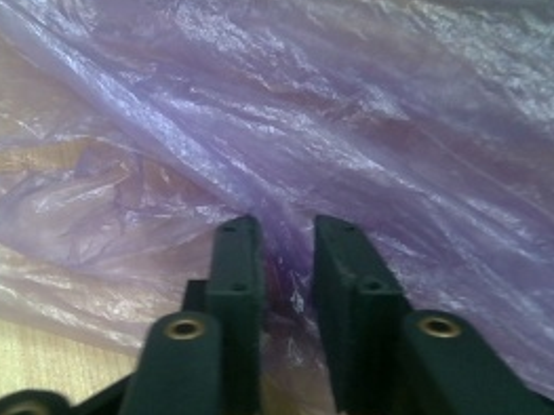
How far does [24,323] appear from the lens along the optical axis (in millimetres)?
85

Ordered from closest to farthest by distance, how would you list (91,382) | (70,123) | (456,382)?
(456,382) → (91,382) → (70,123)

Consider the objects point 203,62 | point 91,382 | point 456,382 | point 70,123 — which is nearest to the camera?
point 456,382

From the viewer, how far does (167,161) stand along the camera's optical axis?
111 millimetres

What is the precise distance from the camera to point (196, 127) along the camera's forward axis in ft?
0.409

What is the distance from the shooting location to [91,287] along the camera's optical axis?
0.090 metres

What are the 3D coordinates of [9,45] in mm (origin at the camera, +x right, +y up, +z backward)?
(-81, 49, -134)

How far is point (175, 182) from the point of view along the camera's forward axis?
0.110 metres

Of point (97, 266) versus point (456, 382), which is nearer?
point (456, 382)

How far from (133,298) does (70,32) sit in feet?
0.331

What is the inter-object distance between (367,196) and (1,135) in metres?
0.097

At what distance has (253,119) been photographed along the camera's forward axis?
13.3cm

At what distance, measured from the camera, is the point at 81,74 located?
125mm

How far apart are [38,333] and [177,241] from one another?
3.3 centimetres

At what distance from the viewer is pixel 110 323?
0.284 feet

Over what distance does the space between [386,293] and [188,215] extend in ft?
0.163

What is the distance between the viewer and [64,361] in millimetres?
83

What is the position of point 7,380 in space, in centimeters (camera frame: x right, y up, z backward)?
(-6.0, -3.8, -9.6)

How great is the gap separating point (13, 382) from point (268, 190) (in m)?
0.072

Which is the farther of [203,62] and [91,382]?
[203,62]

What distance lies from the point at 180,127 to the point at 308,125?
1.48 inches

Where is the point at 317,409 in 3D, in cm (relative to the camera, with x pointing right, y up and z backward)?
(0.8, -3.9, -8.8)

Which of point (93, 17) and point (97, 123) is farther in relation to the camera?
point (93, 17)
